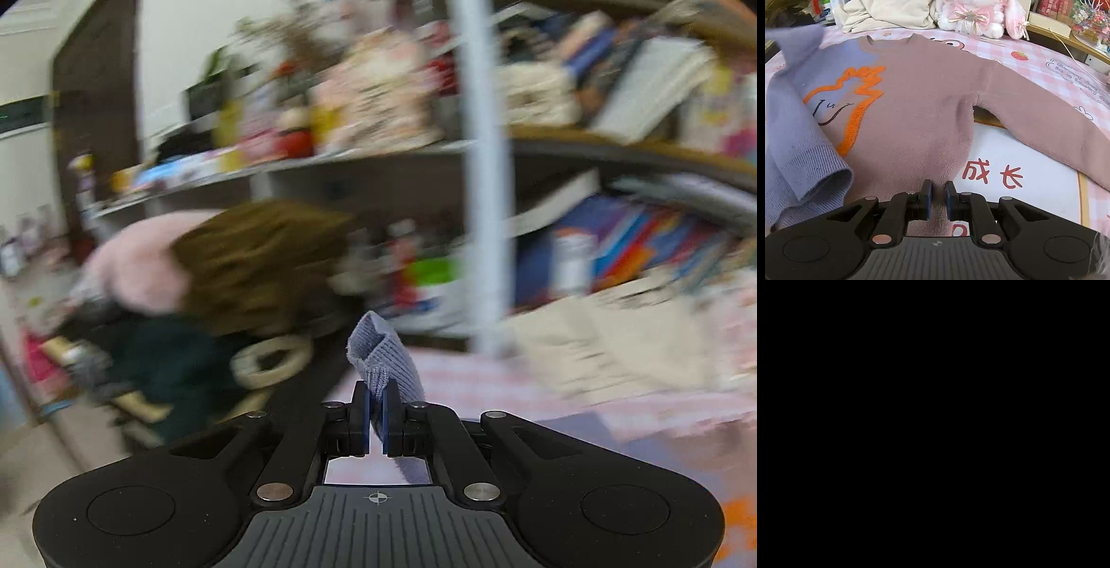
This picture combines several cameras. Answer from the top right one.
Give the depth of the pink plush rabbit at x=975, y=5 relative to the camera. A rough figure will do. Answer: 31 cm.
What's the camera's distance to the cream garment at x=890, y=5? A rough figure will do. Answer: 39 cm.
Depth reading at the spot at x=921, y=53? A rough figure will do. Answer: 27 cm.
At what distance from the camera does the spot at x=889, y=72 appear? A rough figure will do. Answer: 24 cm.
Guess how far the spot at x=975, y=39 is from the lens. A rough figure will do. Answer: 36 cm.
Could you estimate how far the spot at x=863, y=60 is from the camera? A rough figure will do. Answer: 26 cm.
